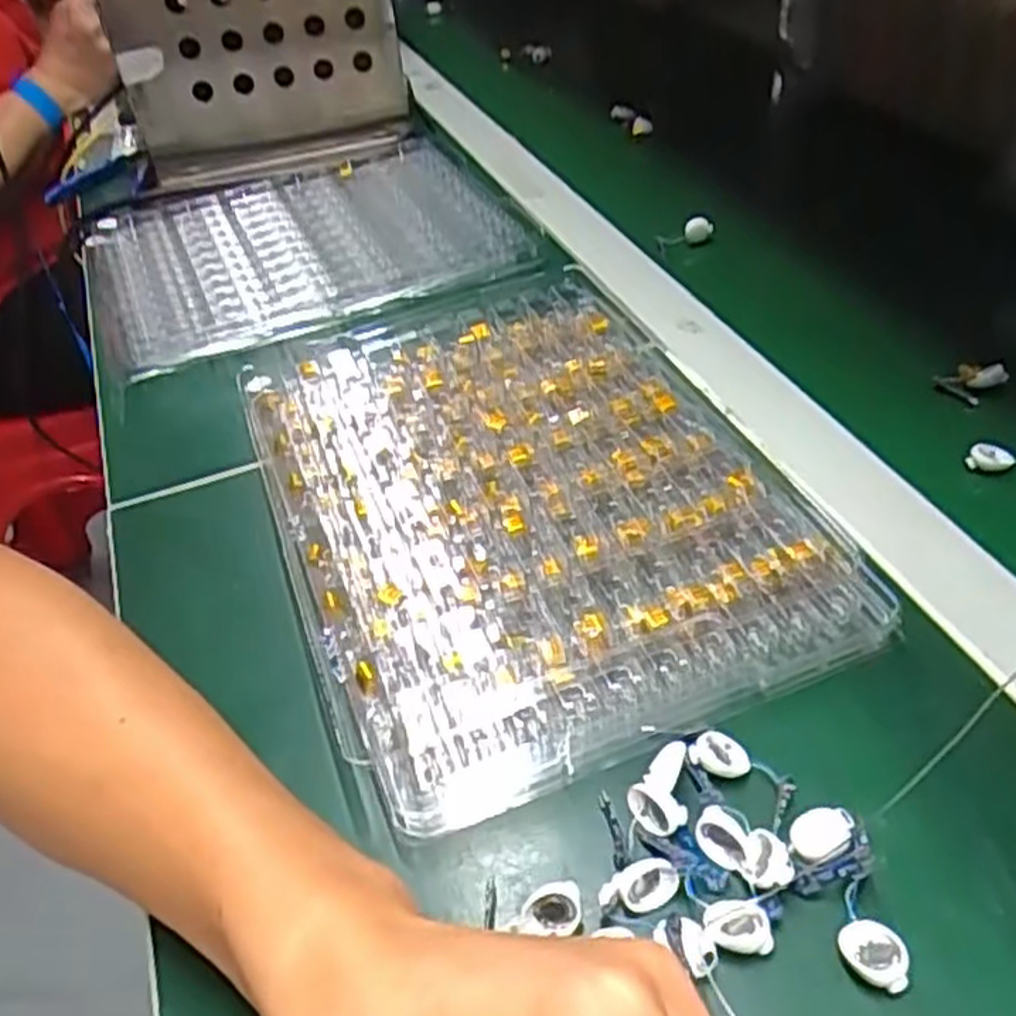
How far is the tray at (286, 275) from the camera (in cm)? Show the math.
Opposite edges: (92, 310), (500, 200)
Actual size ~ 27.8 cm
Apparent size = sqrt((500 - 92)**2 + (310 - 200)**2) = 423 px
Focal length ~ 930 px
Depth = focal length * actual size / apparent size = 930 * 27.8 / 423 = 61.1 cm
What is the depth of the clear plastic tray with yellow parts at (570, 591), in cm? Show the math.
Opposite edges: (340, 749), (837, 528)
Actual size ~ 23.9 cm
Apparent size = sqrt((837 - 340)**2 + (749 - 528)**2) = 544 px
Depth = focal length * actual size / apparent size = 930 * 23.9 / 544 = 40.9 cm
